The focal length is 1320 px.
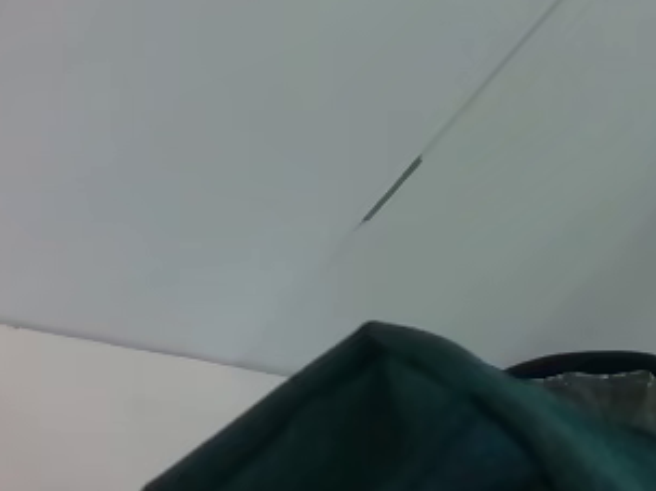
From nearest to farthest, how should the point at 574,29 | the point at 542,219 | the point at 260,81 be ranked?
the point at 260,81 < the point at 574,29 < the point at 542,219

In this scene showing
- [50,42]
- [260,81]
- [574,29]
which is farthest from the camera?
[574,29]

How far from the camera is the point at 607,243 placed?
91.7 cm

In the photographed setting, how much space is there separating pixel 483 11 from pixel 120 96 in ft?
0.64

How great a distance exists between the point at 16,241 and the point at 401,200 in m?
0.23

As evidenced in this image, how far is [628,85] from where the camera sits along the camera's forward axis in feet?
2.49

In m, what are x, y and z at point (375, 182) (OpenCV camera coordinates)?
(0.023, -0.031, 0.647)

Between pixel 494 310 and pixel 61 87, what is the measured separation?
45.9cm

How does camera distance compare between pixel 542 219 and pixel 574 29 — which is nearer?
pixel 574 29

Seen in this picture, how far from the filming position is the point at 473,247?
0.78 m

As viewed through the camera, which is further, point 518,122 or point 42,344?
point 518,122

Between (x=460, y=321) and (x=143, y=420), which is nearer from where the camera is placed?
(x=143, y=420)

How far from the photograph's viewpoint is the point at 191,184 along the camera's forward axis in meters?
0.55

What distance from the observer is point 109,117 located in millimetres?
492

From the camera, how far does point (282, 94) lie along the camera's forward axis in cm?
54.8

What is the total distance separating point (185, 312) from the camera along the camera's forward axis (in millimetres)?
622

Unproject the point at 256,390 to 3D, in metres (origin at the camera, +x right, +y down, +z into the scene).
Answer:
(-0.036, 0.074, 0.684)

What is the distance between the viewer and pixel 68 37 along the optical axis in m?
0.45

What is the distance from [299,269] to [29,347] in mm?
160

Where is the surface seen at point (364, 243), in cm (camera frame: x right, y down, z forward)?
(1.9, -0.1, 68.6)

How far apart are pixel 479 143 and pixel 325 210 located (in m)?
0.10

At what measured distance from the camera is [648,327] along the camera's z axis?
1.13 metres

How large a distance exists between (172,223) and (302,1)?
114 mm
